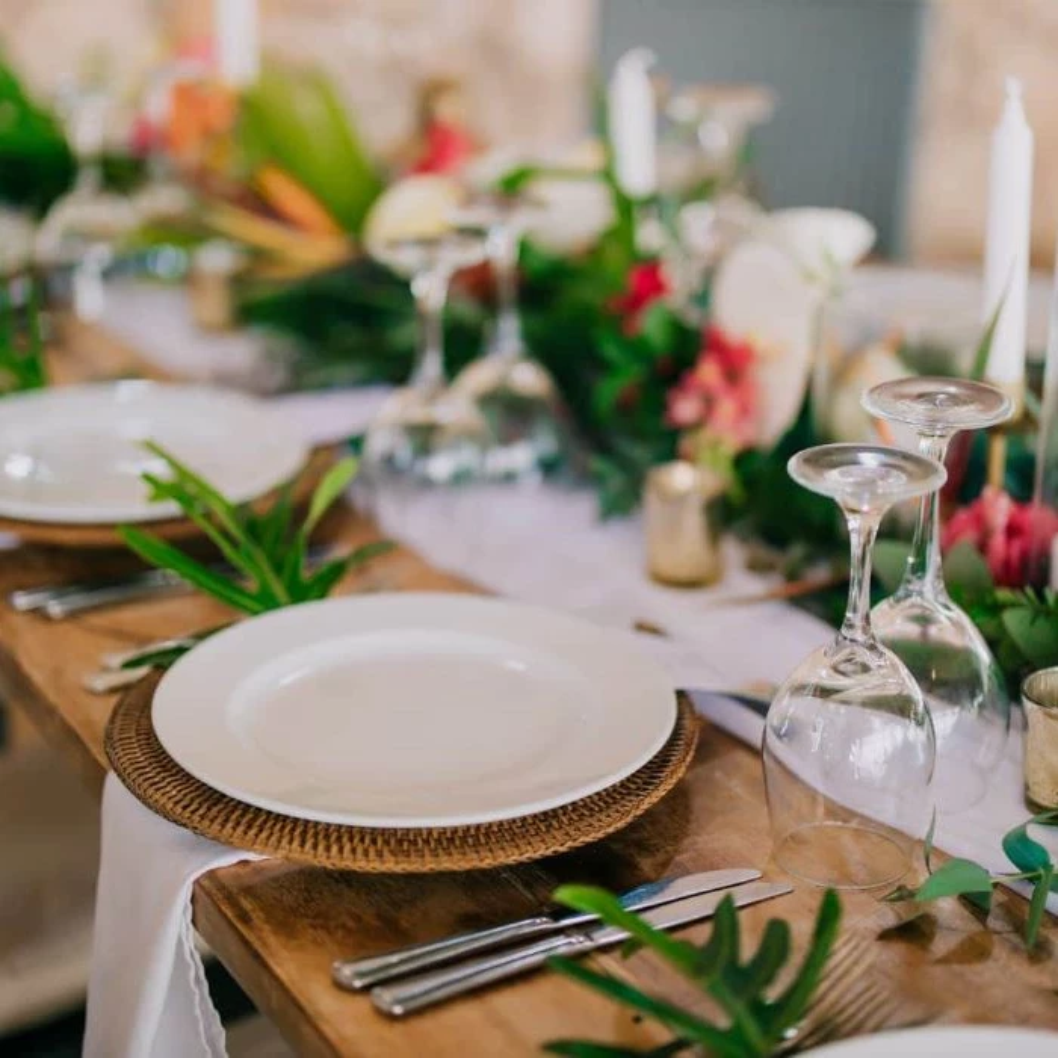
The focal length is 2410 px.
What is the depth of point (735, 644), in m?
1.478
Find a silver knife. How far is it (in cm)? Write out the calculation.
Position in the image: (549, 948)
Edge pixels: (374, 1002), (791, 887)
Apparent size = √((791 - 374)² + (1002 - 887)²) = 433 px
Real size ≈ 20.1 cm
Distance from the camera = focal length · real size / apparent size = 2410 · 20.1 / 433 = 111.9 cm
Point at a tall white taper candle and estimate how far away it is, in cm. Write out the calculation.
Position in the image: (1008, 241)
Edge pixels: (1005, 389), (1011, 77)
Apparent size = √((1011 - 1005)² + (389 - 77)²) = 312 px
Real size ≈ 18.4 cm
Distance from the camera = focal length · real size / apparent size = 2410 · 18.4 / 312 = 142.1 cm
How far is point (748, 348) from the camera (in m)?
1.618
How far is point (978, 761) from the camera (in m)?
1.247
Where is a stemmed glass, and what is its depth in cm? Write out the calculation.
Position in the image: (851, 705)
Edge pixels: (842, 886), (866, 445)
Apparent size = √((866 - 842)² + (886 - 445)²) = 442 px
Real size ≈ 21.4 cm
Distance from the camera = focal length · real size / apparent size = 2410 · 21.4 / 442 = 116.7 cm
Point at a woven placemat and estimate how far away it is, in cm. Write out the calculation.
Position in the image: (378, 844)
Edge pixels: (115, 771), (655, 803)
Apparent size = √((655 - 115)² + (803 - 771)²) = 541 px
Real size ≈ 26.2 cm
Distance from the camera = focal length · real size / apparent size = 2410 · 26.2 / 541 = 116.7 cm
